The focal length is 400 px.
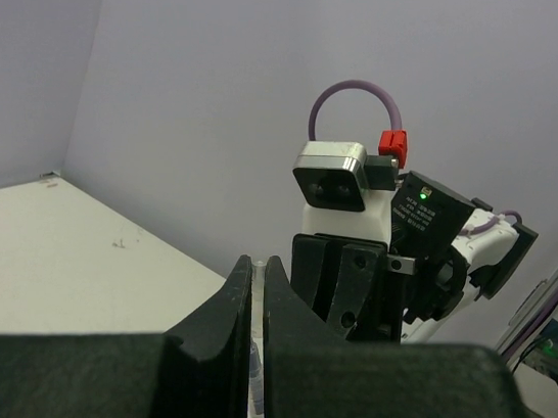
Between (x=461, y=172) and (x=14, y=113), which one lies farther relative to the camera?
(x=14, y=113)

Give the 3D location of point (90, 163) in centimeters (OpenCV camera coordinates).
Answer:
(-45.0, -10.9, 94.9)

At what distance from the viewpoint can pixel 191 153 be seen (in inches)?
33.89

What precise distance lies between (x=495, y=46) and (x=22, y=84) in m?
0.85

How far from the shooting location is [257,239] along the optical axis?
33.79 inches

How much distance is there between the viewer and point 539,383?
3.289ft

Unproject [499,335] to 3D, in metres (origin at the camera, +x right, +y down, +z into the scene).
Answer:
(0.415, 0.239, 0.739)

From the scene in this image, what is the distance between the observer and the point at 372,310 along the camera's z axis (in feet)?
0.77

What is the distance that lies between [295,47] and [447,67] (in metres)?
0.27

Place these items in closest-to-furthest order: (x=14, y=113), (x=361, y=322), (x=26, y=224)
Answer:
(x=361, y=322), (x=26, y=224), (x=14, y=113)

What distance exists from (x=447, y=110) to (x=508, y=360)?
18.40 inches

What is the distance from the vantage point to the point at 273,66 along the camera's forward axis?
763 mm

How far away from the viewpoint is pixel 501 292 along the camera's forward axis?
72.4 cm

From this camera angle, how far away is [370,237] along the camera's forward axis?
9.82 inches

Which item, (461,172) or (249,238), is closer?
(461,172)

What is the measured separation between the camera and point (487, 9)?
63.0cm

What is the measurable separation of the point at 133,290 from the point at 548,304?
0.72 metres
